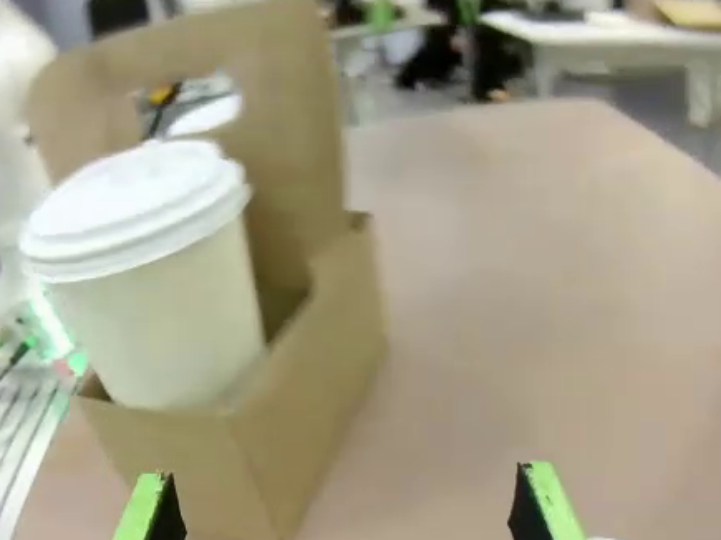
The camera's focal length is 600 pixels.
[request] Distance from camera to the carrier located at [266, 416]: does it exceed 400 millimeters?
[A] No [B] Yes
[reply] A
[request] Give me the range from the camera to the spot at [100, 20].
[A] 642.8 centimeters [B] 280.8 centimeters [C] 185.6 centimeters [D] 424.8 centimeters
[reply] B
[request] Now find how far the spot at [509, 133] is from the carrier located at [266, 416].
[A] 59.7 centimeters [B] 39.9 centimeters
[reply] A
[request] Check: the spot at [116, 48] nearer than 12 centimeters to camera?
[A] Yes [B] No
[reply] B
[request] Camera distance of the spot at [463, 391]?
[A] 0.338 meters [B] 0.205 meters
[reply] A
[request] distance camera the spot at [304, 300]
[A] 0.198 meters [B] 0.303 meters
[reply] B
